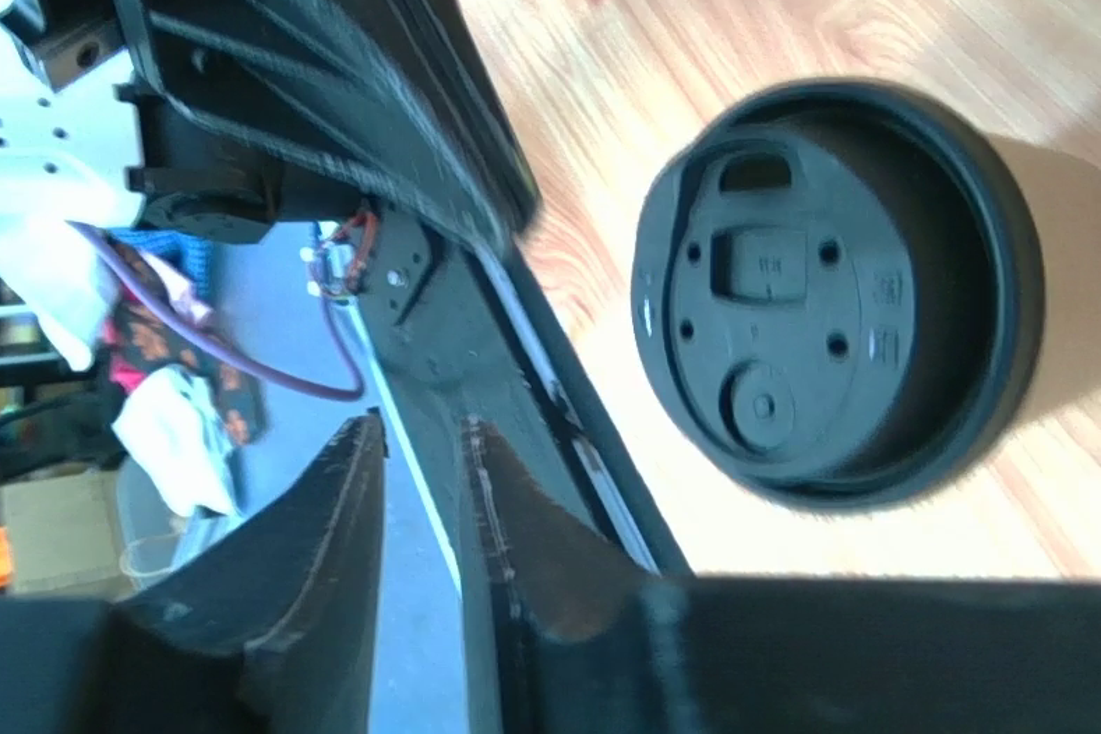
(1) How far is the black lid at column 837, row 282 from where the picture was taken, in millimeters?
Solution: About 160 millimeters
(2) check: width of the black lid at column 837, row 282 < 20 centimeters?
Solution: Yes
